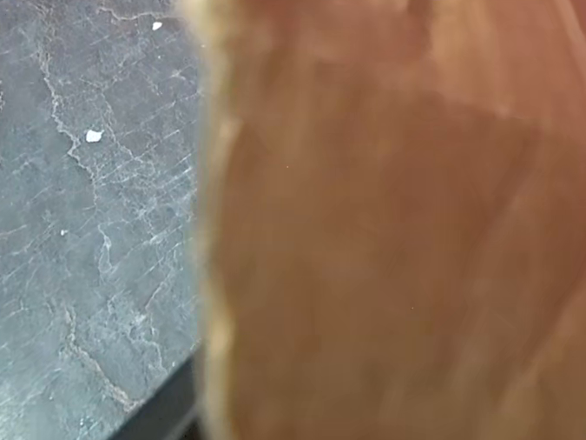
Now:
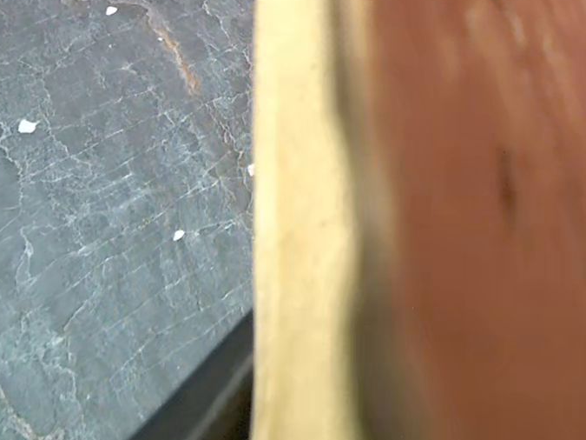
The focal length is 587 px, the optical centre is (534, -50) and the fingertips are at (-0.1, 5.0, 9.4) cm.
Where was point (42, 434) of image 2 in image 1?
[136, 399]
